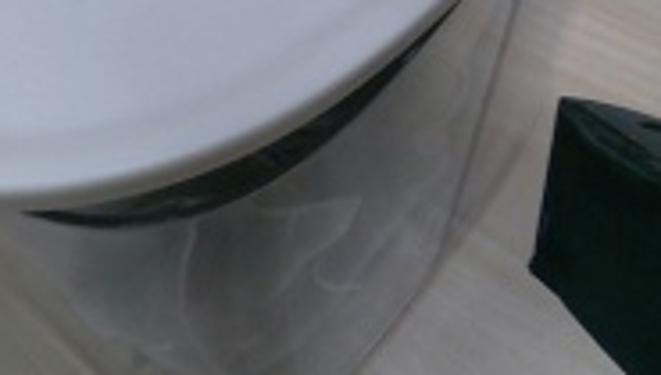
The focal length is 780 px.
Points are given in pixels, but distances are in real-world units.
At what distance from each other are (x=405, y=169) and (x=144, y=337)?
50 mm

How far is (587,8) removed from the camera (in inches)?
9.90

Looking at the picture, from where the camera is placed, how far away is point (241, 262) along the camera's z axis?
11.2 centimetres

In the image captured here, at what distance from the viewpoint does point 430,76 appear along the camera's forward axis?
0.115m

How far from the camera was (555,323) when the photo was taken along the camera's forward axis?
0.656ft

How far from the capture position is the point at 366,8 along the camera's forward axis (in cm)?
9.1

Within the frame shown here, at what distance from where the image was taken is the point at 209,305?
0.117 meters

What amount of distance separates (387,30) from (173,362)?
3.01 inches

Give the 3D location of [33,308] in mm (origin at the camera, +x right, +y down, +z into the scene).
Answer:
(-77, 32, 197)

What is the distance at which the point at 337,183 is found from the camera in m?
0.112

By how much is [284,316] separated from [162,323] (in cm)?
2.1

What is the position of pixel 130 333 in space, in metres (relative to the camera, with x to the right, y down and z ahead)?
(-0.033, 0.024, 0.129)

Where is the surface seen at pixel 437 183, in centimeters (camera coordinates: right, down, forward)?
(1.8, -0.1, 14.8)

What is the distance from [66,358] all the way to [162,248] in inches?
3.89

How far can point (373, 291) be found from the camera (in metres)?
0.157

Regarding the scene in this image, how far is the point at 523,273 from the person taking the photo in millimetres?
206
